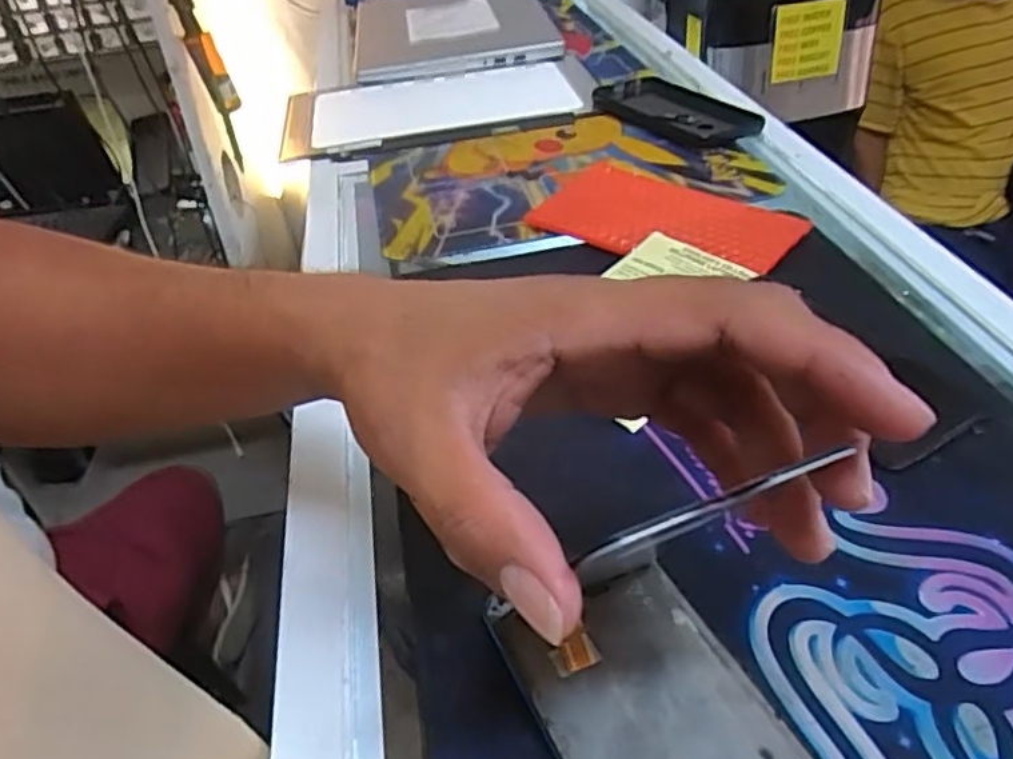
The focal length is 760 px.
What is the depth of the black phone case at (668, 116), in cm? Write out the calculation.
Endpoints: (599, 85), (749, 138)
Actual size ~ 14.4 cm
Apparent size = sqrt((749 - 599)**2 + (138 - 85)**2) = 159 px
Distance from the camera = focal length * actual size / apparent size = 760 * 14.4 / 159 = 68.8 cm
